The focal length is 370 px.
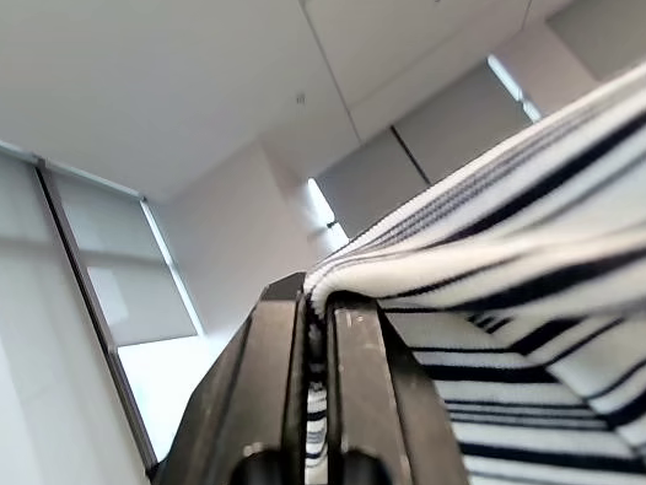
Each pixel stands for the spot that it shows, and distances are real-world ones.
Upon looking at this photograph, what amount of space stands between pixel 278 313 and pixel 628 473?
9.6 cm

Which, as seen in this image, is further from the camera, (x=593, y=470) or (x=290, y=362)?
(x=593, y=470)

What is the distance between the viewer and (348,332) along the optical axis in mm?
68

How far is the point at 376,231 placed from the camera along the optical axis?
92 mm

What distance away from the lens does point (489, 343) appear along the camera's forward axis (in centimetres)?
9.0

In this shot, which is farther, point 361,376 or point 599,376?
point 599,376

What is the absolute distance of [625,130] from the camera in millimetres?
78

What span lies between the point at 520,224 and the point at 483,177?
1.3 centimetres

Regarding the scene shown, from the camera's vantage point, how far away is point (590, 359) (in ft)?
0.279

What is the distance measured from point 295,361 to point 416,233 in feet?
0.137

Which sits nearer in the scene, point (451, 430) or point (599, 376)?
point (451, 430)

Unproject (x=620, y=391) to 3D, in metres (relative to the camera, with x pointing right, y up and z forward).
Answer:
(0.071, -0.035, 0.085)

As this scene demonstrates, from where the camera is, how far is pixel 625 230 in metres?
0.079

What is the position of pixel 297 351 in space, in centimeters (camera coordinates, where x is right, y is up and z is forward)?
(-0.4, -1.9, 6.4)

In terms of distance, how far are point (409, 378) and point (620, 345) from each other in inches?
2.33

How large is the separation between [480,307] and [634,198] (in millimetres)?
40

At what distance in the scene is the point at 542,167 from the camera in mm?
81

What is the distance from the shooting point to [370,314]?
0.238ft

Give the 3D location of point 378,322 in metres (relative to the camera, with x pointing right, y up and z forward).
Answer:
(0.011, -0.015, 0.070)

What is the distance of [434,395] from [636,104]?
0.244ft

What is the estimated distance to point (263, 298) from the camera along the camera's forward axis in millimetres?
78
